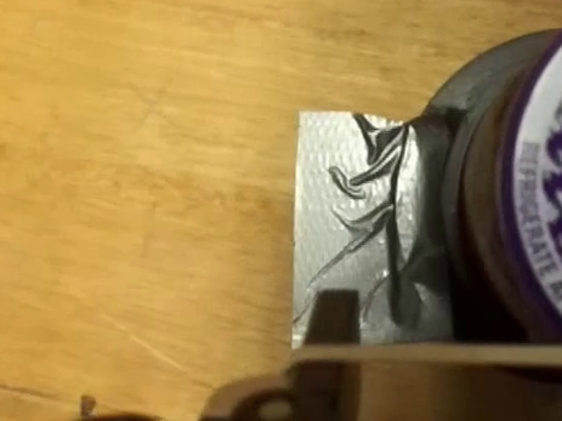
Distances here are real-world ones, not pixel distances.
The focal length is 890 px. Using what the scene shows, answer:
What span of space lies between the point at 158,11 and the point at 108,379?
0.373 ft

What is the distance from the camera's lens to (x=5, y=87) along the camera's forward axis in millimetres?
290

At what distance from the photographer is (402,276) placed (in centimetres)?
26.8

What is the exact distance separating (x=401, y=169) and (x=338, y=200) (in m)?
0.02

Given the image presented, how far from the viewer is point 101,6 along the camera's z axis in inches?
11.21

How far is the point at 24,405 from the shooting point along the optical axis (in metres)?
0.29

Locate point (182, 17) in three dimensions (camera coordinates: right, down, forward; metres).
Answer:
(-0.029, -0.059, 0.280)

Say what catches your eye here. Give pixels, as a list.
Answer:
- thin tan rubber band (475, 354)

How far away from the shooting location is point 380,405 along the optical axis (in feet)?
0.89

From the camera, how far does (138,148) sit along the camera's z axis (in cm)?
28.3

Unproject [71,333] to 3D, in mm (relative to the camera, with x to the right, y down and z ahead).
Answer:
(-63, 37, 288)

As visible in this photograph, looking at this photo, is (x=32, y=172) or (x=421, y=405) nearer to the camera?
(x=421, y=405)

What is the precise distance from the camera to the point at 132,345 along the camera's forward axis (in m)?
0.28

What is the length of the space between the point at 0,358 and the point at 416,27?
0.16 m

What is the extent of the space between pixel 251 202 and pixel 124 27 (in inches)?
2.61

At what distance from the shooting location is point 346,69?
0.27 meters

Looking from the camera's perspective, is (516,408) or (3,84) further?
(3,84)
